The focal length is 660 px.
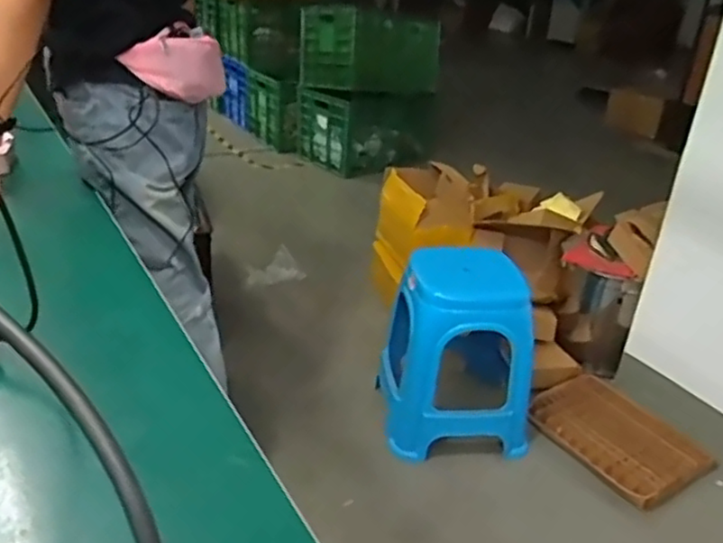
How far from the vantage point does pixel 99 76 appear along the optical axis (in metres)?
1.12

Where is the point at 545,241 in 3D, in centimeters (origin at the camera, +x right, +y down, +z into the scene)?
(59.8, -9.8, 214.8)

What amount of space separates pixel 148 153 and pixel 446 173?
4.220 feet

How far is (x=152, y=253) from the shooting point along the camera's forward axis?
4.058ft

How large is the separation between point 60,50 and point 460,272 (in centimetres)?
101.0

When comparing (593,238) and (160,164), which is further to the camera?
(593,238)

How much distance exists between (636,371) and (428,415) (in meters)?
0.65

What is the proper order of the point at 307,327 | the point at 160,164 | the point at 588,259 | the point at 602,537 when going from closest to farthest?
the point at 160,164
the point at 602,537
the point at 588,259
the point at 307,327

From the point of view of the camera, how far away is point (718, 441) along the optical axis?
5.483ft

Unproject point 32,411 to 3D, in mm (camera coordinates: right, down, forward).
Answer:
(-326, 139, 656)

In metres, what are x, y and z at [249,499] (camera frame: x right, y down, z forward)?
(-0.102, 0.207, 0.603)

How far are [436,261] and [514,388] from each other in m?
0.37

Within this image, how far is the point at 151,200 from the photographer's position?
47.06 inches

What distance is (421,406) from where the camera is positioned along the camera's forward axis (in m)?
1.65

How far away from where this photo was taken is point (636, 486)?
1598mm

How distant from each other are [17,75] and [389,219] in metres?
1.45

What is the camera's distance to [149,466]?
2.033ft

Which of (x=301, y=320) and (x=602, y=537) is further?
(x=301, y=320)

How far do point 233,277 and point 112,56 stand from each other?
1.01m

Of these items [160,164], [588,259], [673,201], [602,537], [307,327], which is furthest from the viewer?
[307,327]

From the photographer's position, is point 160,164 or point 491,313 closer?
point 160,164

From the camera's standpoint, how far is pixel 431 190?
2.35 meters

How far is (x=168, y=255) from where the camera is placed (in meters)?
1.25
